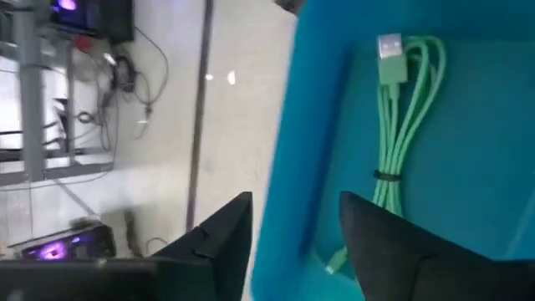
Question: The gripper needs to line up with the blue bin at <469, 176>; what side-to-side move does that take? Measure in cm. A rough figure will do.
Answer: right: 10 centimetres

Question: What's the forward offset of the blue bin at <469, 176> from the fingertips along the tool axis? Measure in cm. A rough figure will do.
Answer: approximately 4 centimetres

